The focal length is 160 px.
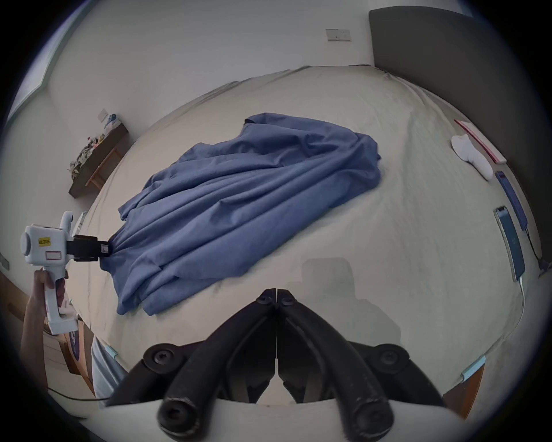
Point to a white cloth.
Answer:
[472, 155]

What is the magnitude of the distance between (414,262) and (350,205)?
4.16 inches

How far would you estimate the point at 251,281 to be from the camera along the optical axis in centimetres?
17.2

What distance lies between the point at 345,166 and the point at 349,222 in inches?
3.06

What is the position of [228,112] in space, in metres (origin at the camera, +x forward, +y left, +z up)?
(0.487, 0.169, 0.387)

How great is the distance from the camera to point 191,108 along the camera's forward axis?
2.528ft

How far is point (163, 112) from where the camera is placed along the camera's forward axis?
1.00 metres

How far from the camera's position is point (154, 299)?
16.9 cm

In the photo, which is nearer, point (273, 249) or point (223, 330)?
point (223, 330)

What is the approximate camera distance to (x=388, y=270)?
0.14m

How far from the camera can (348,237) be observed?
0.17m

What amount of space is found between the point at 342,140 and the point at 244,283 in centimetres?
24.6

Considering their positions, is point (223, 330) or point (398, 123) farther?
point (398, 123)

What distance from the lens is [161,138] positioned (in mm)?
606

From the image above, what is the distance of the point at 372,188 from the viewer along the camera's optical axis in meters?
0.20

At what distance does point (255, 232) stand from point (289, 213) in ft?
0.14

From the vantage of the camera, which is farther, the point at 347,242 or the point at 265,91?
the point at 265,91

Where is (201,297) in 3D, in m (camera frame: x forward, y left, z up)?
(0.174, 0.092, -0.093)
